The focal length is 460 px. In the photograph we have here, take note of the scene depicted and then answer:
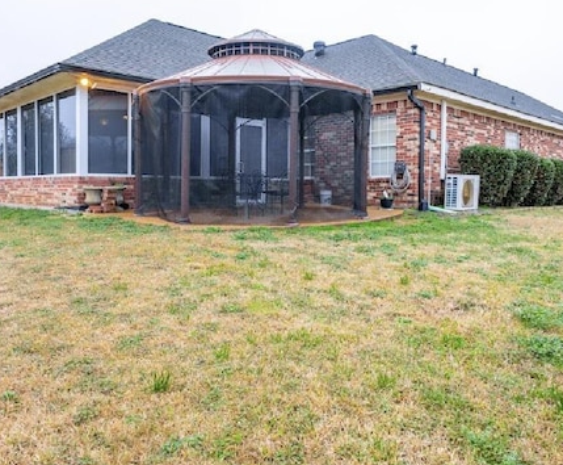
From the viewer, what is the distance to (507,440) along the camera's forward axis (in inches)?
75.0

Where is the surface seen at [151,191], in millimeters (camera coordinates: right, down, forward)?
(-2608, -851, 9364)

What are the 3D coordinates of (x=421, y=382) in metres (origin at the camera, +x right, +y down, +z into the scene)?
(0.72, 0.76, 2.37)

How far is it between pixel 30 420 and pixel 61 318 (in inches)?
52.8

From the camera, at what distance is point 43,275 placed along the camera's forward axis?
457 centimetres

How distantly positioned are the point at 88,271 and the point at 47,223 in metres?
4.09

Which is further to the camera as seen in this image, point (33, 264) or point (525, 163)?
point (525, 163)

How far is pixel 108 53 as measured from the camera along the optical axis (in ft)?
33.2

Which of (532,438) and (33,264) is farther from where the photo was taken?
(33,264)

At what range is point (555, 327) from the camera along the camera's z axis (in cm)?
304

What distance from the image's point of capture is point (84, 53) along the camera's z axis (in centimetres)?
980

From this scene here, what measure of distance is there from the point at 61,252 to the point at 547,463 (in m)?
5.27

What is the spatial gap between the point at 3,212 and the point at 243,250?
26.2 ft

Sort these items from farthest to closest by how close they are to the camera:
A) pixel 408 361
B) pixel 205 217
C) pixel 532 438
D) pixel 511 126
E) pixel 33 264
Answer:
pixel 511 126, pixel 205 217, pixel 33 264, pixel 408 361, pixel 532 438

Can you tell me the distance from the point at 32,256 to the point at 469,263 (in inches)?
192

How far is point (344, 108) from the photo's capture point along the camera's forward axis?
930 centimetres

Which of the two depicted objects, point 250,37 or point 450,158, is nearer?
point 250,37

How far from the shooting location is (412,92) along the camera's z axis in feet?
31.6

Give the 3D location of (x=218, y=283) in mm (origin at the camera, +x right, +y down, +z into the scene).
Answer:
(-549, 435, 4111)

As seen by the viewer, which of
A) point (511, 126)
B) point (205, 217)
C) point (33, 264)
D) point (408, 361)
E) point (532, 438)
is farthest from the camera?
point (511, 126)

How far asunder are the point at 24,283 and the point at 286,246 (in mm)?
2850

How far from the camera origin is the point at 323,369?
2516mm

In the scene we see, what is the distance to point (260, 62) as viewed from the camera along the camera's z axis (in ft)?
26.5
